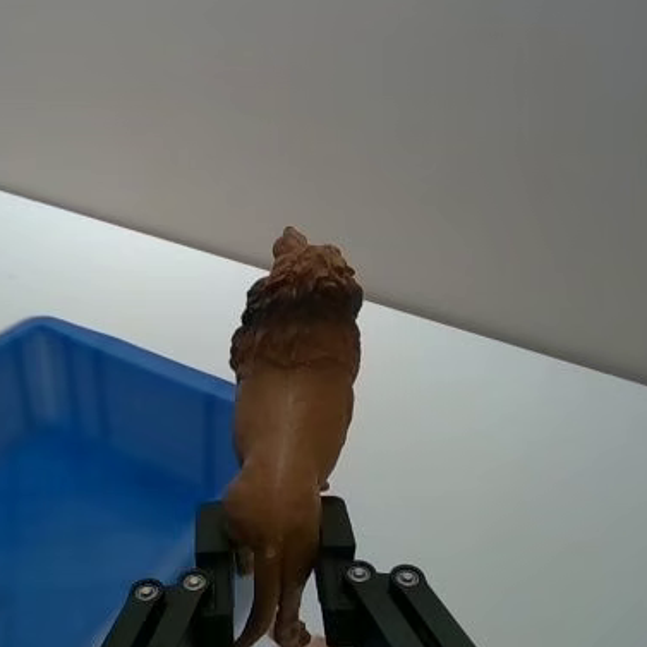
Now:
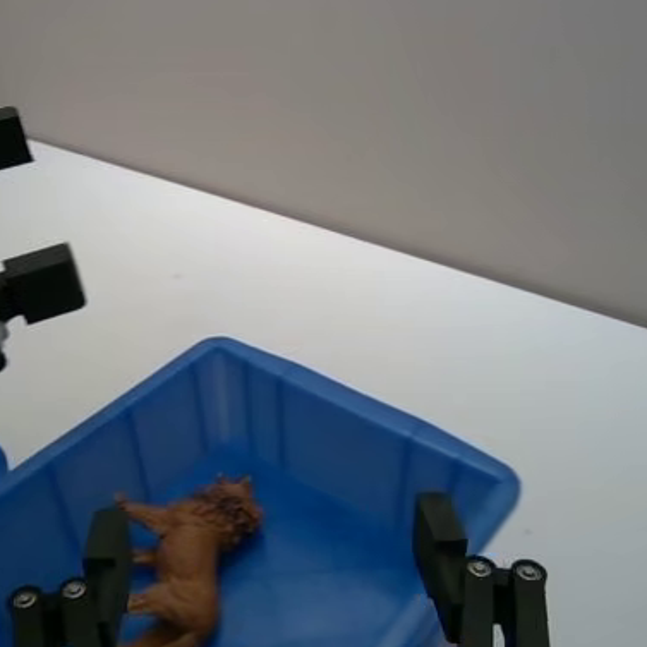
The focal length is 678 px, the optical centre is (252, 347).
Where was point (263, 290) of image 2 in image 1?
[97, 289]
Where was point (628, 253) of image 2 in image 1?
[416, 254]
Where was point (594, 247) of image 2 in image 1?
[389, 250]
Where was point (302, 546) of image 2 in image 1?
[120, 506]
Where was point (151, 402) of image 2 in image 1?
out of view
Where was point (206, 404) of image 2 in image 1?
[30, 381]
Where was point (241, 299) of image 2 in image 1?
[75, 297]
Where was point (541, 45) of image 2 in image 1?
[337, 72]
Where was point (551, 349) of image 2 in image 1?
hidden
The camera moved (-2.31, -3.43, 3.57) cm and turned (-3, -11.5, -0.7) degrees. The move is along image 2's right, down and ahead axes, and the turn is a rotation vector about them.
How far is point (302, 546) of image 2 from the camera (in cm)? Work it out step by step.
In image 1: (120, 506)
Lens distortion: small
Without the rotation = (120, 506) rotated by (3, 11.5, 0.7) degrees = (257, 466)
Disparity in y = 466 - 546 = -80 px
Pixels from centre = 466 - 347 = 119 px
Depth = (focal length · move down - pixels from centre · move ahead) / disparity = (678 · (-3.43) - 119 · 3.57) / (-80) = (-2325.54 - 424.83) / (-80) = -2750.37 / (-80) = 34.4 cm
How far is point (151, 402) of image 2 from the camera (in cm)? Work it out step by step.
In image 1: out of view, so can't triangulate
Estimated depth ≈ 33.9 cm
